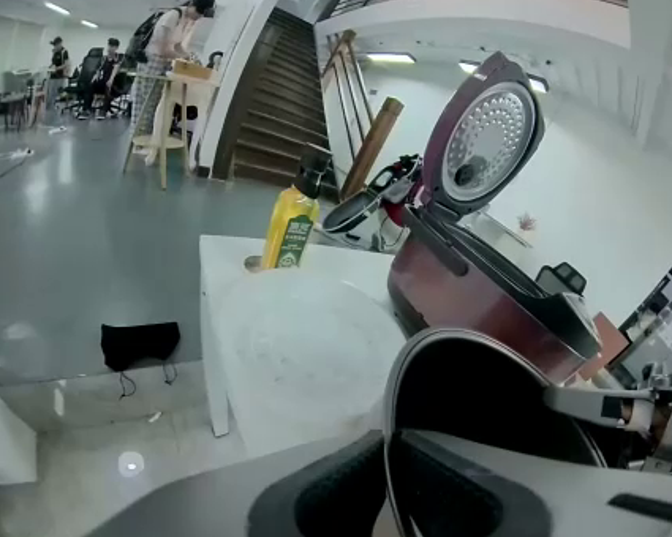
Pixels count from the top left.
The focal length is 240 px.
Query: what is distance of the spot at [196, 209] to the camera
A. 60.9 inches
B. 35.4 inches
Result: A. 60.9 inches
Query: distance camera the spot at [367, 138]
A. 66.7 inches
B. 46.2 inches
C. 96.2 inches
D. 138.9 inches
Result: C. 96.2 inches
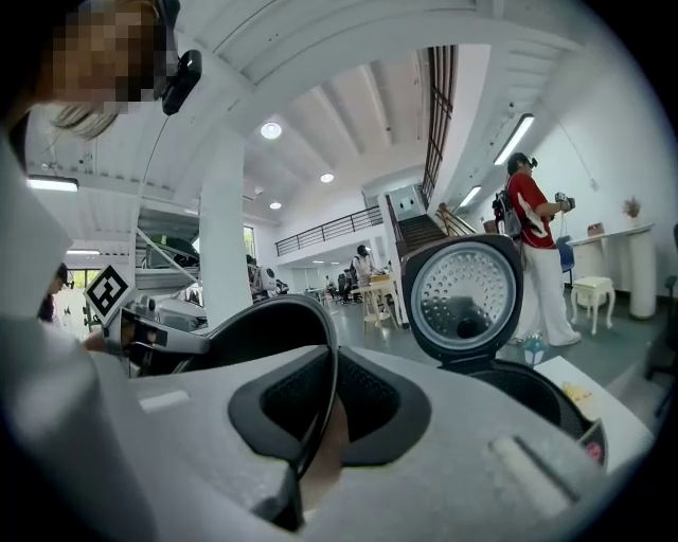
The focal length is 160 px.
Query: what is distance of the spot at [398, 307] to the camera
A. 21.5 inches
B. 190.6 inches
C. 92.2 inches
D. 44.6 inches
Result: C. 92.2 inches
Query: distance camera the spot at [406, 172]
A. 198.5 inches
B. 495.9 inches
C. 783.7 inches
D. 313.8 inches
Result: A. 198.5 inches
